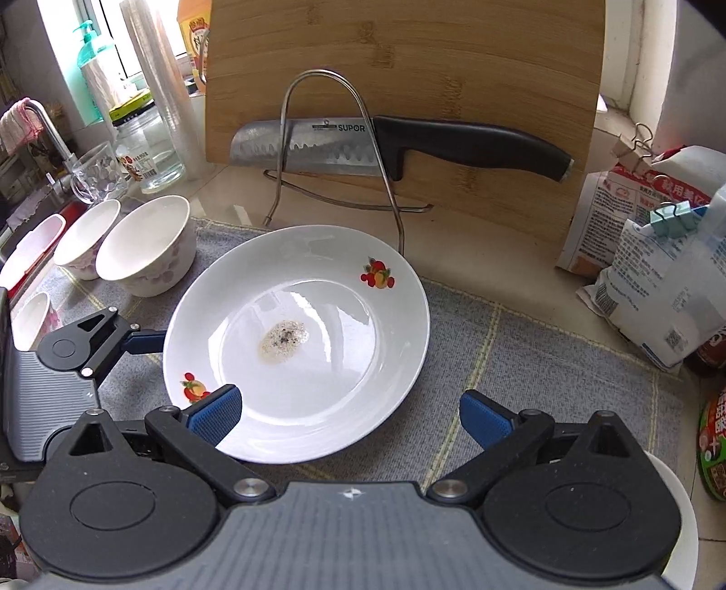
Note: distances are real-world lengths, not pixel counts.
Q1. distance from the point at 507,322 to the point at 419,57?
A1. 7.7 inches

Q2. am i right that the point at 336,247 is further from camera than the point at 105,198
Write 1 for yes and 0 for no.
A2. 0

Q3. distance from camera to the point at 419,57?
A3. 7.0 inches

Q4. Given the point at 507,322 and the point at 481,258, return the one farther from the camera.
A4. the point at 481,258

